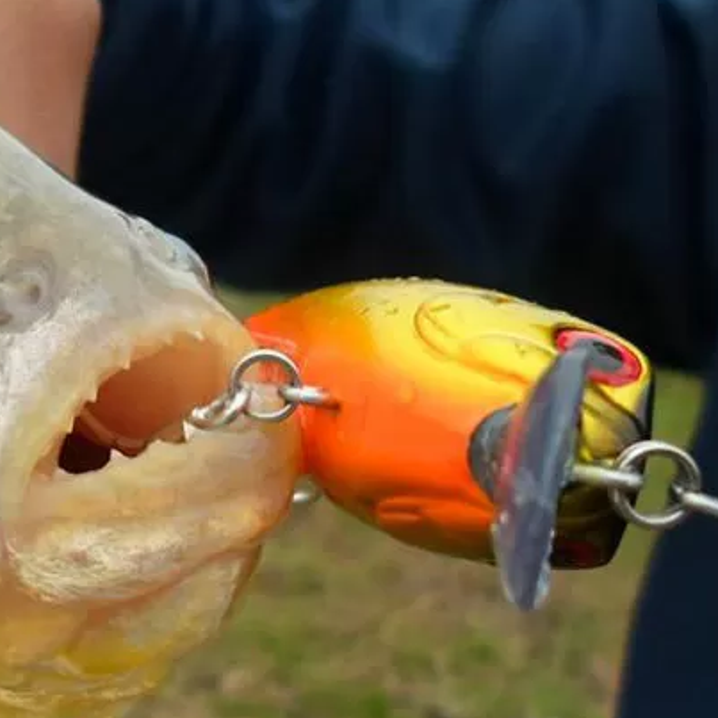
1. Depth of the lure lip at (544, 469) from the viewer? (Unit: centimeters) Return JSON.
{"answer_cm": 21.8}
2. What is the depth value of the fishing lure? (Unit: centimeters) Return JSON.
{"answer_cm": 23.5}
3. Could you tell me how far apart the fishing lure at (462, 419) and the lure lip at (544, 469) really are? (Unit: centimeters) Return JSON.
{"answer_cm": 1.8}
